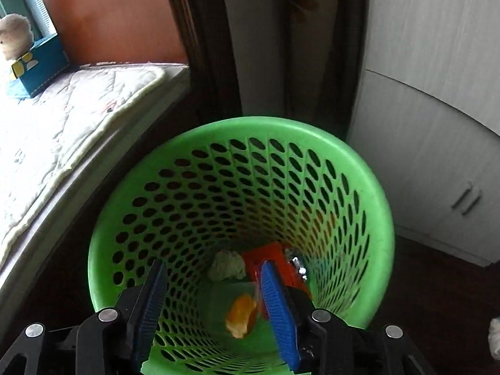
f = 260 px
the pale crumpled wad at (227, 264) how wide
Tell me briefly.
Just about 5.6 cm.
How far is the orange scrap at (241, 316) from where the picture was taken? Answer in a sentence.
It's 34.4 cm away.
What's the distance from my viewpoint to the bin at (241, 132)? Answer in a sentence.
Its depth is about 28.5 cm.
